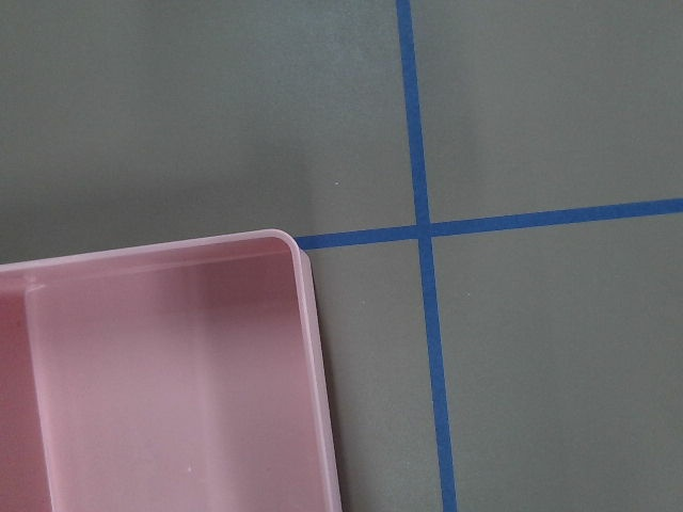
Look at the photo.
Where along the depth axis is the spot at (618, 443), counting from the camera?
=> 35.4 centimeters
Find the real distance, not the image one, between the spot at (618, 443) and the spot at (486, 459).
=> 9.5 centimeters
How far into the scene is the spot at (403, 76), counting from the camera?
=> 36.3 centimeters
